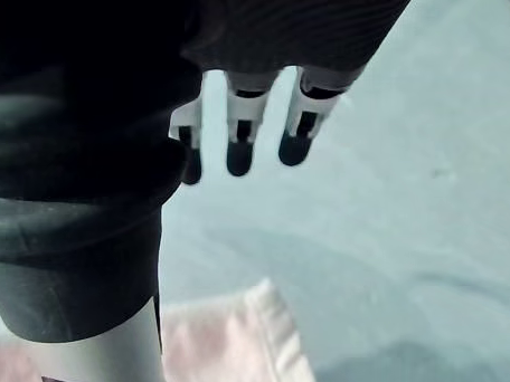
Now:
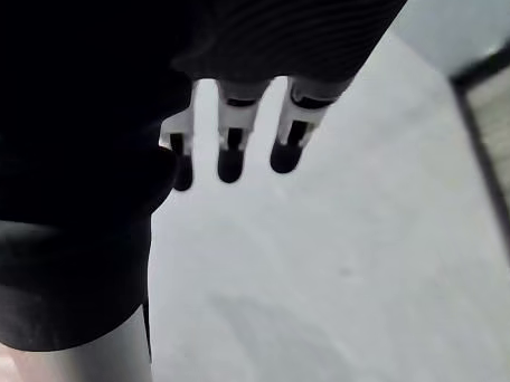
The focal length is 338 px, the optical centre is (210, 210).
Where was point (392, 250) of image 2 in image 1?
[474, 142]
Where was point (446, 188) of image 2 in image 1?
out of view
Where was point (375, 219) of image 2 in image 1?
[448, 112]
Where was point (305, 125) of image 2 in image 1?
on the gripper
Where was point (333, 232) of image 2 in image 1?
[408, 135]
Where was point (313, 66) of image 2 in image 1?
on the gripper
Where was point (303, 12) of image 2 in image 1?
on the gripper
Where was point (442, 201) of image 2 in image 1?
out of view
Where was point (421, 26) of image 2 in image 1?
out of view
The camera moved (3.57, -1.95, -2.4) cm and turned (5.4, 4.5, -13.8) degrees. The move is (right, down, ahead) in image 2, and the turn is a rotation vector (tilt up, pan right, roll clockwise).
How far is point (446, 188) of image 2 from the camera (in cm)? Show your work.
In image 1: out of view, so can't triangulate
Depth by eye: about 49.9 cm
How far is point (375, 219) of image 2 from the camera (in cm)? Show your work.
In image 1: (448, 112)
Lens distortion: small
Corrected for the turn = (448, 112) rotated by (-5.4, -4.5, 13.8) degrees = (419, 202)
Shift in x = 419 - 375 = 44 px
Pixels from centre = 419 - 210 = 209 px
Depth = (focal length * move right - pixels from centre * move ahead) / shift = (338 * 3.57 - 209 * (-2.4)) / 44 = (1206.66 - (-501.6)) / 44 = 1708.26 / 44 = 38.8 cm
